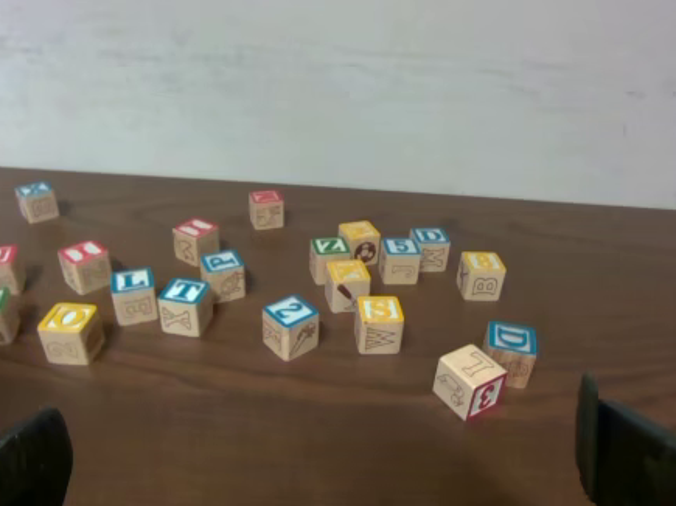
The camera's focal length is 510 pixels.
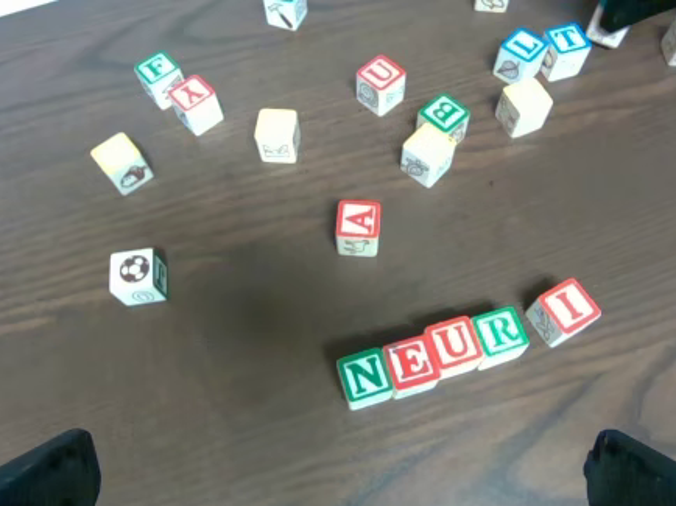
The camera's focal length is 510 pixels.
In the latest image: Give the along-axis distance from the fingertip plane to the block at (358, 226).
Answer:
26.6 cm.
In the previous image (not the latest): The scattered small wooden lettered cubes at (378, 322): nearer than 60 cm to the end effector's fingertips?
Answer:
Yep.
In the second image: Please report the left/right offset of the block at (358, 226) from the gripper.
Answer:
Right 1.5 cm.
